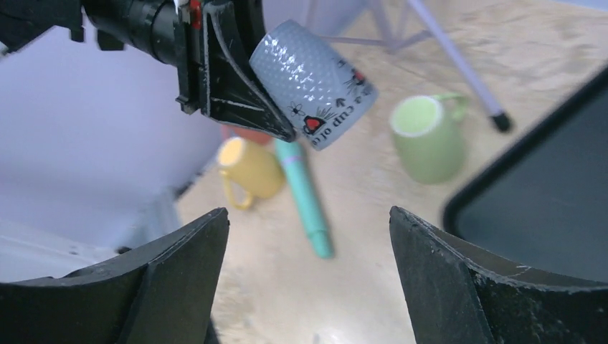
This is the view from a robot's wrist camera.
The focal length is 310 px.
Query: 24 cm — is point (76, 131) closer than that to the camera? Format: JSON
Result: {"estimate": false}
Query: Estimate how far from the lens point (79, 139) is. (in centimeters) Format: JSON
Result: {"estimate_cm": 58.6}
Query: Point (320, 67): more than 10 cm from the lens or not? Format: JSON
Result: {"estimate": true}
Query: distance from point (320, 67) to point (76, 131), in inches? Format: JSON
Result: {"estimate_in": 22.3}
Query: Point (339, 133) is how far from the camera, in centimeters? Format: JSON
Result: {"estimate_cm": 23.0}
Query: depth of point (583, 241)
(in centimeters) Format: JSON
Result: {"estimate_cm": 30.5}
